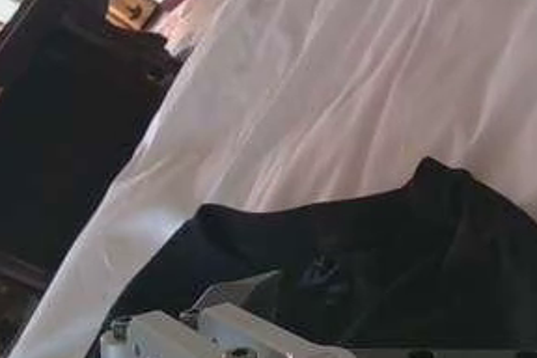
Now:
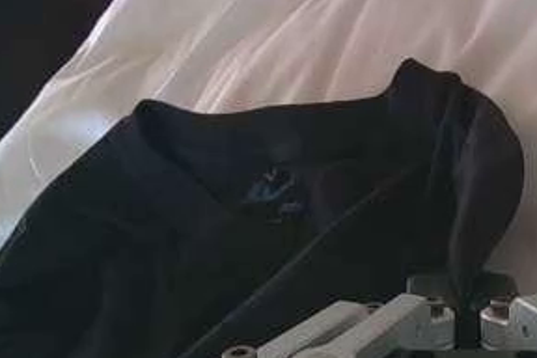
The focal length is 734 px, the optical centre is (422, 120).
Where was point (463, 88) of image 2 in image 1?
[473, 182]
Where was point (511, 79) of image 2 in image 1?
[512, 172]
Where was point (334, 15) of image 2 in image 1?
[361, 114]
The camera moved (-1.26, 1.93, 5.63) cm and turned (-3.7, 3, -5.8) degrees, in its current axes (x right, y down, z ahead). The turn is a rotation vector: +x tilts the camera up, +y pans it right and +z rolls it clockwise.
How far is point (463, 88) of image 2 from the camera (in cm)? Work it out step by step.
Match in image 1: (473, 182)
Lens distortion: small
Without the rotation = (473, 182) rotated by (3.7, -3, 5.8) degrees = (430, 137)
Disparity in y = 137 − 88 = 49 px
Pixels from centre = 137 − 120 = 17 px
Depth = (focal length × move down − pixels from centre × move ahead) / disparity = (734 × 1.93 − 17 × 5.63) / 49 = (1416.62 − 95.71) / 49 = 1320.91 / 49 = 27.0 cm
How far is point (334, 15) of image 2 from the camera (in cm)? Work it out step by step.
Match in image 1: (361, 114)
Lens distortion: small
Without the rotation = (361, 114) rotated by (3.7, -3, 5.8) degrees = (325, 58)
Disparity in y = 58 − 15 = 43 px
Pixels from centre = 58 − 120 = -62 px
Depth = (focal length × move down − pixels from centre × move ahead) / disparity = (734 × 1.93 − (-62) × 5.63) / 43 = (1416.62 − (-349.06)) / 43 = 1765.68 / 43 = 41.1 cm
